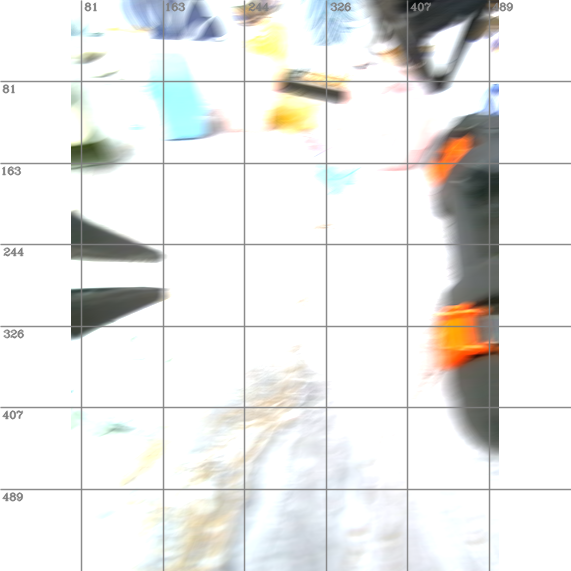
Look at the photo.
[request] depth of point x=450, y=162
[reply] It's 27.3 cm away.
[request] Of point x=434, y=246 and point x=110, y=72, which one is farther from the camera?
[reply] Point x=110, y=72 lies farther out.
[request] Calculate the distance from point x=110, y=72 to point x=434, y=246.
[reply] That's roughly 57.8 cm.
